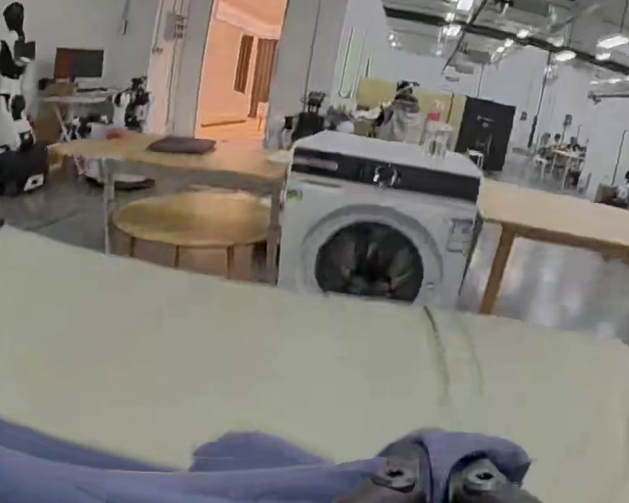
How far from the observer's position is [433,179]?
1294 millimetres

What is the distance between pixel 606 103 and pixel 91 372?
8491 millimetres

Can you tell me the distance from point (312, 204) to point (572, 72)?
7710 mm

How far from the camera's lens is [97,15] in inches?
205.47

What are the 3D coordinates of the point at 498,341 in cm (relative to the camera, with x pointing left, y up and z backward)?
(-36.6, -18.6, -84.7)

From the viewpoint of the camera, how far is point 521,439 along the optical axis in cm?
57.1

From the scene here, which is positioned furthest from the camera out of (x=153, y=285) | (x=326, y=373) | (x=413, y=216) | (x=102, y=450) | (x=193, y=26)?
(x=193, y=26)

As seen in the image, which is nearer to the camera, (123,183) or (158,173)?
(158,173)

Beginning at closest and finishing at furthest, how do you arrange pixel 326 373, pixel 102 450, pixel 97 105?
1. pixel 102 450
2. pixel 326 373
3. pixel 97 105

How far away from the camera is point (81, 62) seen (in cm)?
486.0

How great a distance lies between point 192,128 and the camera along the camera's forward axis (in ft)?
21.544

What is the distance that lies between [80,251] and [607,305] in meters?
3.048

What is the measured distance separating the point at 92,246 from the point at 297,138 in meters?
1.427

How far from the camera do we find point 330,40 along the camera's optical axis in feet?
19.327

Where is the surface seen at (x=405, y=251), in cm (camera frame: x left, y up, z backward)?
(-29.0, -0.1, -142.7)

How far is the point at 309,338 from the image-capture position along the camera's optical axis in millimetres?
829

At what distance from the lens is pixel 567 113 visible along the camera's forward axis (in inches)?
273.23

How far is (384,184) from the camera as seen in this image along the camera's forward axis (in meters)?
1.323

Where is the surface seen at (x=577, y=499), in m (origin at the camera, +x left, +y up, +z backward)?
(-0.316, -0.325, -0.451)

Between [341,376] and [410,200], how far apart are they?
0.743m

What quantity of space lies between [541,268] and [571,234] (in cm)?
231.1

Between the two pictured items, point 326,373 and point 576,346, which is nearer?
point 326,373

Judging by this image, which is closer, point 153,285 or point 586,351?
point 586,351
